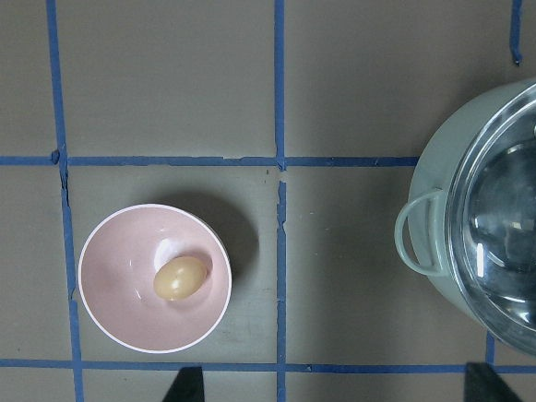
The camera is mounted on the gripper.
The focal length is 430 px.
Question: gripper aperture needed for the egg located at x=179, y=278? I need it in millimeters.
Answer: Approximately 57 millimeters.

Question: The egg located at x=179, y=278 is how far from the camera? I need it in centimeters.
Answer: Approximately 44.7 centimeters.

